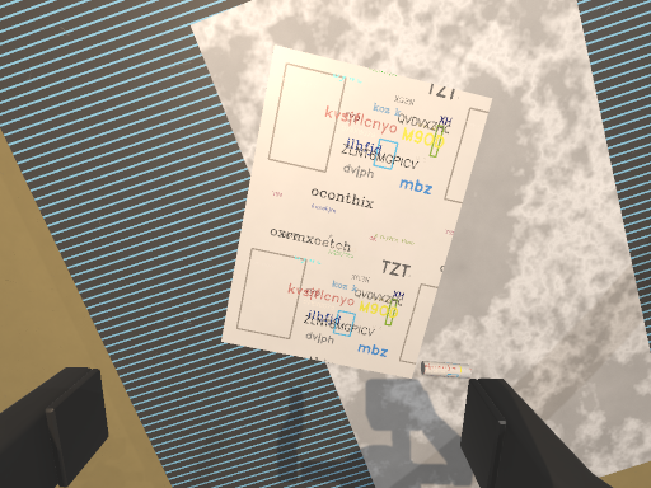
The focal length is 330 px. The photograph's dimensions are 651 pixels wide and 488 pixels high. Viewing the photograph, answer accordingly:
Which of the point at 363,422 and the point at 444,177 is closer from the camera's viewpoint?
the point at 444,177

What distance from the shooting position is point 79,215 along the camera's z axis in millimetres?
331

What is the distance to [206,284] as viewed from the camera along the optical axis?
34.5 centimetres

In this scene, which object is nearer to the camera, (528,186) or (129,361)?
(528,186)

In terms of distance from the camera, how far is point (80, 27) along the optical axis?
302 mm

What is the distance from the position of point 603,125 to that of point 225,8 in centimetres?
37.3

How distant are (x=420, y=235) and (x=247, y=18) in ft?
0.851

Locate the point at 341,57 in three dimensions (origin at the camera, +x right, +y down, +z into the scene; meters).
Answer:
(0.015, -0.172, 0.309)

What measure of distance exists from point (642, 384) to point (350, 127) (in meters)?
0.428

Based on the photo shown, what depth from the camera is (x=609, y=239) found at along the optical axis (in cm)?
34.4

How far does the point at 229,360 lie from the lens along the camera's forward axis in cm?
36.0

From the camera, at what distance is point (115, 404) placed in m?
1.096

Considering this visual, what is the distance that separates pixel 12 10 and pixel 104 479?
1.403m

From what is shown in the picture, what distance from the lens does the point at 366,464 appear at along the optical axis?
38.5 centimetres

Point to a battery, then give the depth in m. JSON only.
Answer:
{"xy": [445, 369], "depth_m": 0.351}

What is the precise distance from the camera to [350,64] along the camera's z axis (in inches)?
12.21

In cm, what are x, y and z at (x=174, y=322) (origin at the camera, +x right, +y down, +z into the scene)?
(-15.8, 8.2, 35.2)
